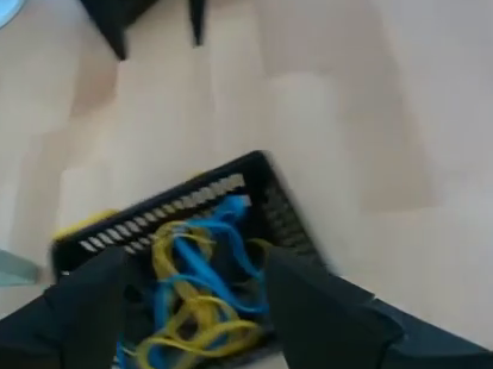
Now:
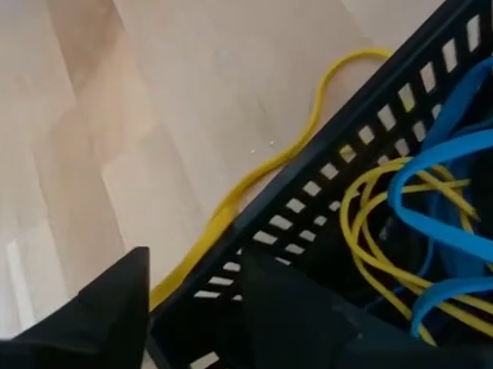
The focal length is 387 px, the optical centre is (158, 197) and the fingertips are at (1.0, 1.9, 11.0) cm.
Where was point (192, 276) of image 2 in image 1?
[81, 232]
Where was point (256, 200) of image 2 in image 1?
[125, 210]
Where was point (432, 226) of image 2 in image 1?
[189, 253]
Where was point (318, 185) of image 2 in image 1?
[154, 217]
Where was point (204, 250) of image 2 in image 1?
[92, 222]
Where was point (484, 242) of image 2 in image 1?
[203, 265]
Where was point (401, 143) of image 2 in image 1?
[196, 215]
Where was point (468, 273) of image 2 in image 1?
[194, 276]
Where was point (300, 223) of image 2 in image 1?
[142, 232]
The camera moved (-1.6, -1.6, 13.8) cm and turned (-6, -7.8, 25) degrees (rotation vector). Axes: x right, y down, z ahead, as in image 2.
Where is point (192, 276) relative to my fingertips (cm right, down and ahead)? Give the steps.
In image 1: (81, 232)
Lens distortion: small
Corrected for the turn = (81, 232) rotated by (6, 7.8, -25) degrees = (146, 210)
Shift in y = 210 - 276 = -66 px
Pixels from centre = 210 - 197 = 13 px
Depth = (focal length * move down - pixels from centre * move ahead) / shift = (387 * (-1.6) - 13 * 13.8) / (-66) = (-619.2 - 179.4) / (-66) = -798.6 / (-66) = 12.1 cm
Right of the camera = (x - centre x) * depth / focal length = (192 - 158) * 12.1 / 387 = 1.1 cm
Down from the camera = (y - centre y) * depth / focal length = (276 - 197) * 12.1 / 387 = 2.5 cm
From the fingertips = (right, down, depth) - fingertips = (1.1, 2.5, 12.1) - (1.0, 1.9, 11.0) = (0.1, 0.6, 1.1) cm
Would the fingertips close on that exact spot? maybe
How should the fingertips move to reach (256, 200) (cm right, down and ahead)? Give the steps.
In image 1: (125, 210)
Lens distortion: small
Corrected for the turn = (125, 210) rotated by (6, 7.8, -25) degrees = (176, 172)
Shift in x = 176 - 256 = -80 px
Pixels from centre = 176 - 158 = 18 px
Depth = (focal length * move right - pixels from centre * move ahead) / shift = (387 * (-1.6) - 18 * 13.8) / (-80) = (-619.2 - 248.4) / (-80) = -867.6 / (-80) = 10.8 cm
Right of the camera = (x - centre x) * depth / focal length = (256 - 158) * 10.8 / 387 = 2.7 cm
Down from the camera = (y - centre y) * depth / focal length = (200 - 197) * 10.8 / 387 = 0.1 cm
From the fingertips = (right, down, depth) - fingertips = (2.7, 0.1, 10.8) - (1.0, 1.9, 11.0) = (1.7, -1.8, -0.2) cm
Would the fingertips close on that exact spot? maybe
